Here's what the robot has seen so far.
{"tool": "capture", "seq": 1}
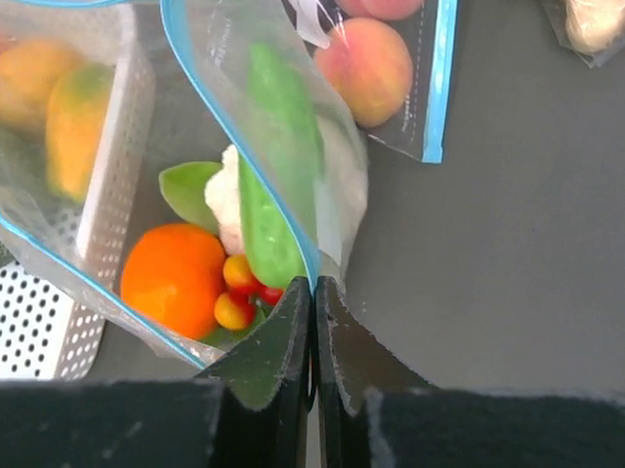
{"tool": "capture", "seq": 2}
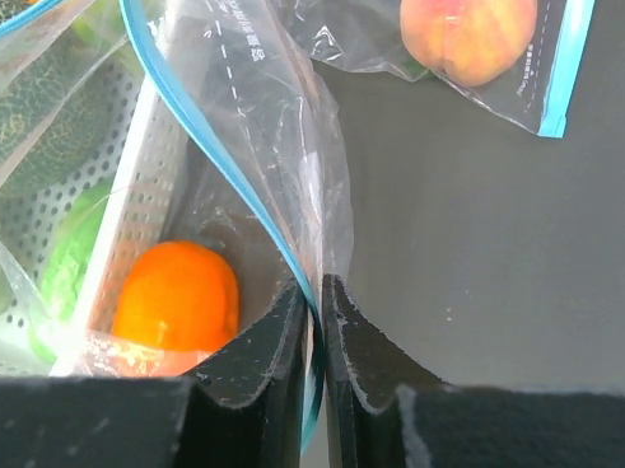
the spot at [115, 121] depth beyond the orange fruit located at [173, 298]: 5.3 cm.
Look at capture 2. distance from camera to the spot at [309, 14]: 31.0 cm.
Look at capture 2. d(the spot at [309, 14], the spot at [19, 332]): 28.3 cm.
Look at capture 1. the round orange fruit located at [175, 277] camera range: 31.5 cm.
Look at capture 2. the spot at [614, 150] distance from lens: 27.8 cm.
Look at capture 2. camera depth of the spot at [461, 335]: 29.1 cm.
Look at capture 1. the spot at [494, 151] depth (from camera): 37.2 cm.
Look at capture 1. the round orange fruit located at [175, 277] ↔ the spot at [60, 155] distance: 13.6 cm.
